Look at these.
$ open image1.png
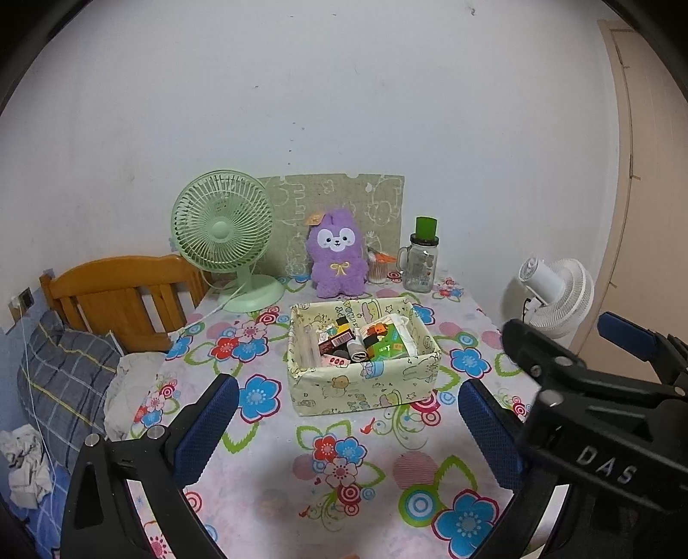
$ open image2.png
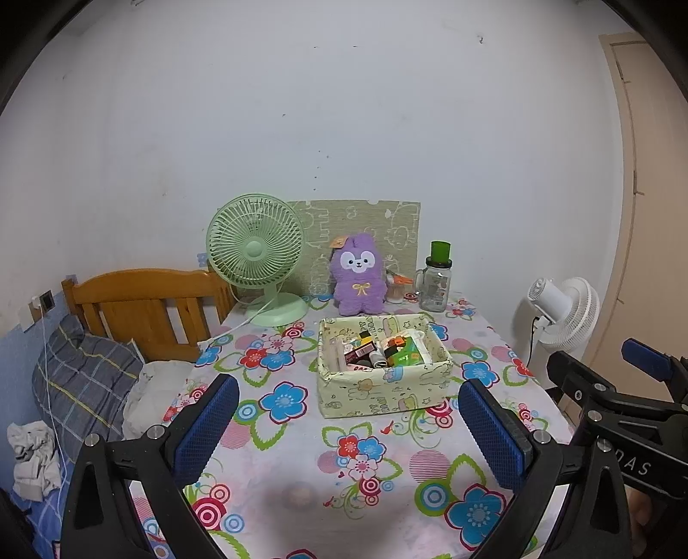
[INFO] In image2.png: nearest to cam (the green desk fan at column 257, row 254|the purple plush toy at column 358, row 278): the green desk fan
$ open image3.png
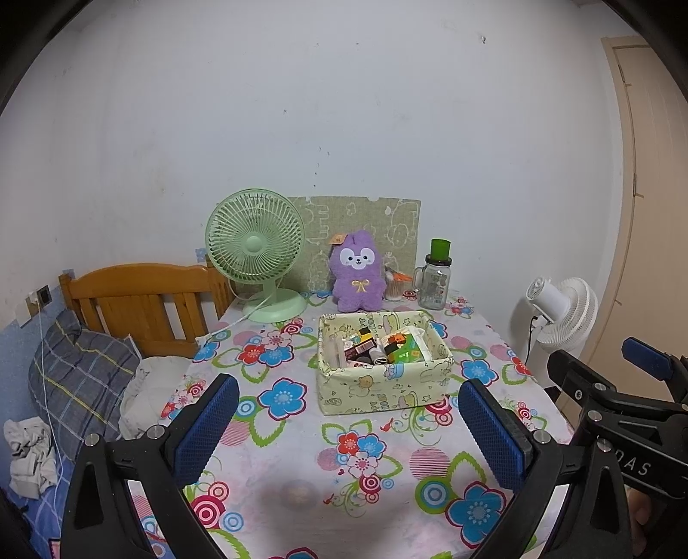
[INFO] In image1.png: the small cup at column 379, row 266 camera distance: 0.69 m
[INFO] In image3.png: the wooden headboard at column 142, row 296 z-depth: 0.74 m
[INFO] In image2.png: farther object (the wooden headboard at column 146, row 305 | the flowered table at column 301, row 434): the wooden headboard
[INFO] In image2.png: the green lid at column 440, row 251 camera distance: 0.65 m
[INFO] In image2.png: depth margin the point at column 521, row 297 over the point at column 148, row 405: 0.40 m
